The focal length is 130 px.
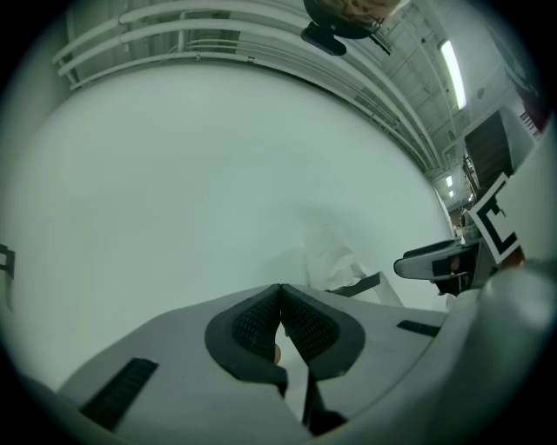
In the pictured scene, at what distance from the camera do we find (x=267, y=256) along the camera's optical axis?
0.237 meters

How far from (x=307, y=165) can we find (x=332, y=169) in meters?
0.097

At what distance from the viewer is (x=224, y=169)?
0.262 metres

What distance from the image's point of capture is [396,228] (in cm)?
42.4

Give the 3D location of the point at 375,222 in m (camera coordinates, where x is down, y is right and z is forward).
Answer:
(0.003, 0.319, 0.377)

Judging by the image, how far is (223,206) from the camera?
0.239 m

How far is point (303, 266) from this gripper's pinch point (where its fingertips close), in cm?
15.4

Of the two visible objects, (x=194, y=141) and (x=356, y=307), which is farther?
(x=194, y=141)

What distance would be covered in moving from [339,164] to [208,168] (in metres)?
0.402

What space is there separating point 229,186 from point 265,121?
0.939ft

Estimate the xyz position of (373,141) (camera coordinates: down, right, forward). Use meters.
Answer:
(-0.566, 0.663, 0.714)

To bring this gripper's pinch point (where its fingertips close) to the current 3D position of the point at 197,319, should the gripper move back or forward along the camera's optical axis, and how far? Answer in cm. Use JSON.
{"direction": "back", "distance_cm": 5.8}

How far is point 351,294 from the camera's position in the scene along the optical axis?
182 millimetres

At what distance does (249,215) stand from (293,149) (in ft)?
0.801

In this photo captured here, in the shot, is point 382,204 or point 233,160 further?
point 382,204

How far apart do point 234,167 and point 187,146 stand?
13.5 cm

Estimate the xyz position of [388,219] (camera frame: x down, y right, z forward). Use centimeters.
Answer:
(-1.0, 42.0, 41.8)

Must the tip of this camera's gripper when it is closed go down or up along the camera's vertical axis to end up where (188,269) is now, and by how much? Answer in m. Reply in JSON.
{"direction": "down", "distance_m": 0.027}

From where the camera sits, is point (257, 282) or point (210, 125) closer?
point (257, 282)

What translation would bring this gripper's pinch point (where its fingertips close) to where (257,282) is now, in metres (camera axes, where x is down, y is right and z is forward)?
(0.054, -0.046, 0.107)

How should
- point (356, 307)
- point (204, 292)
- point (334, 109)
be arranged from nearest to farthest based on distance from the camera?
point (356, 307), point (204, 292), point (334, 109)

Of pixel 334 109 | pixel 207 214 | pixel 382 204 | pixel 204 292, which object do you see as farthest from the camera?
pixel 334 109

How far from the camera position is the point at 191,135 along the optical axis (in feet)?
0.866

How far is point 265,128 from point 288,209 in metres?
0.276

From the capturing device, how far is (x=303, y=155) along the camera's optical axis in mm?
359

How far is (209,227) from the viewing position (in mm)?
219

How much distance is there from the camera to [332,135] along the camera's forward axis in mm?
480
